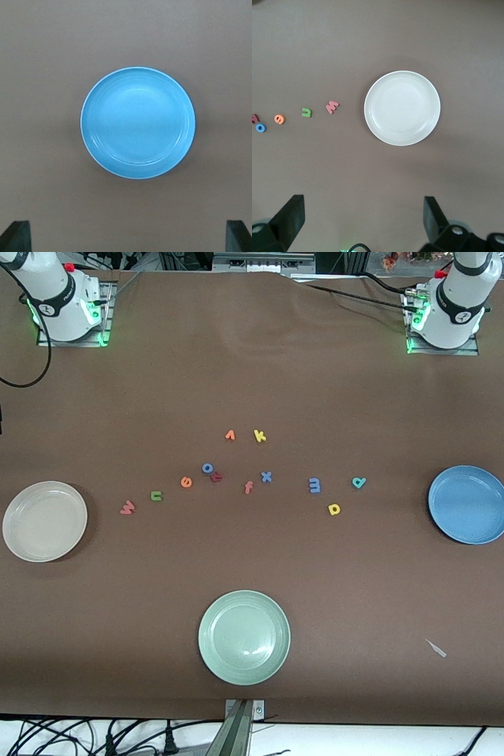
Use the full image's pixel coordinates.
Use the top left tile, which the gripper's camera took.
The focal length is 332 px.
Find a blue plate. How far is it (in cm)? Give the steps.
Location: (138, 123)
Endpoints: (97, 82), (177, 163)
Size in pixels = sqrt((177 - 97)^2 + (163 - 82)^2) = 114 px
Actual size ≈ 19.7 cm
Distance from the camera = focal length * actual size / size in pixels = 332 * 19.7 / 114 = 57.4 cm
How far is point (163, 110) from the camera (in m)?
0.58
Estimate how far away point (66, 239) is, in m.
0.63
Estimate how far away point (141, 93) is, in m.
0.58
